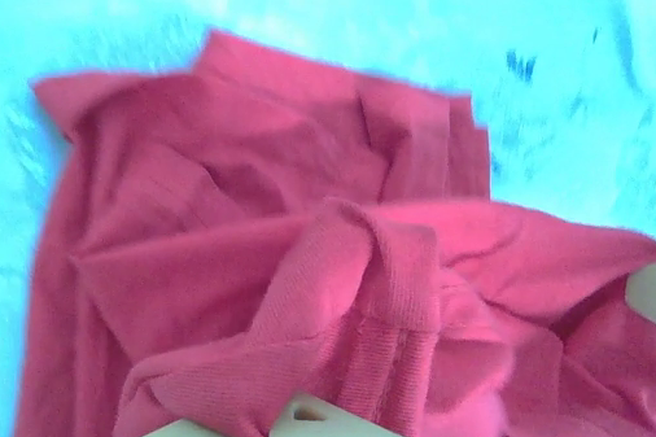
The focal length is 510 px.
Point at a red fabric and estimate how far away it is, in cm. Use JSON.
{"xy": [272, 227], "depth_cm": 17.4}
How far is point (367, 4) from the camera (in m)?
0.257
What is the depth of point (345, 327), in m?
0.091
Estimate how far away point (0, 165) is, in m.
0.170
